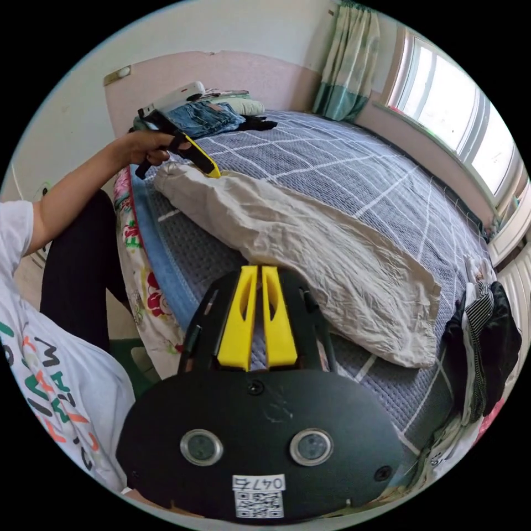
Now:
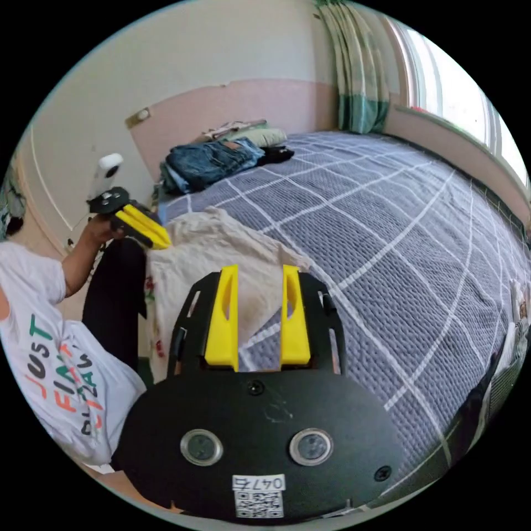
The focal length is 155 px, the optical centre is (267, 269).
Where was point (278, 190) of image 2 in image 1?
[266, 151]
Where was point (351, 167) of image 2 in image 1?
[329, 145]
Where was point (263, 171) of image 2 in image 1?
[246, 134]
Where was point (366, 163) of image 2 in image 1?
[340, 144]
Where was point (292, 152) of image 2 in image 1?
[274, 123]
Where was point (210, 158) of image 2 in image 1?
[192, 116]
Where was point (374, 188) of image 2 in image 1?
[349, 165]
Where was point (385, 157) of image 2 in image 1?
[356, 143]
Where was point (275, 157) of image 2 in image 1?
[257, 125]
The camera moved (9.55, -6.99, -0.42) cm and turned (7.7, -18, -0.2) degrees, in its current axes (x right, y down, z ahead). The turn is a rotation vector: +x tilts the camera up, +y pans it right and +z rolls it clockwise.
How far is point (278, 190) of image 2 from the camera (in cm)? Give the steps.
Match in image 1: (266, 151)
Lens distortion: too large to triangulate
Estimated depth ≈ 42.1 cm
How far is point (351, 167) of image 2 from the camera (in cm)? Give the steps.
Match in image 1: (329, 145)
Lens distortion: too large to triangulate
Estimated depth ≈ 47.1 cm
